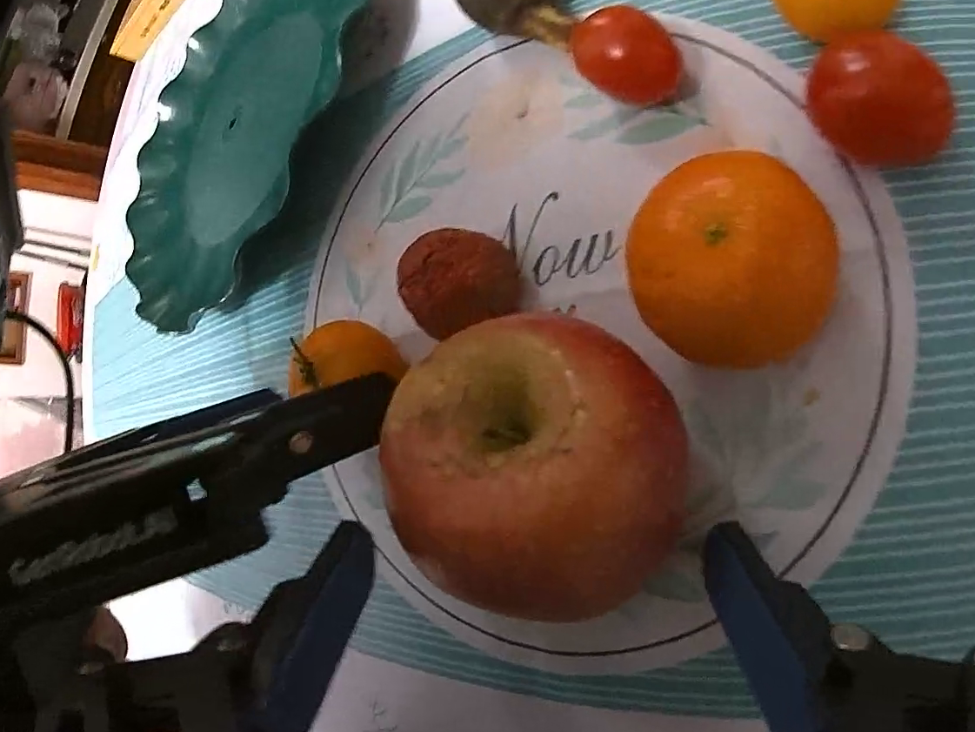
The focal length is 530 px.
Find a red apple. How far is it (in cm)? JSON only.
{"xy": [534, 445], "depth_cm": 9.1}
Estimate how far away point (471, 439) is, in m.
0.095
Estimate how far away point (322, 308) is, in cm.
19.5
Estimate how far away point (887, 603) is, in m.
0.100
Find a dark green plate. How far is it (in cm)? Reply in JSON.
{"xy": [263, 67], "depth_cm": 22.7}
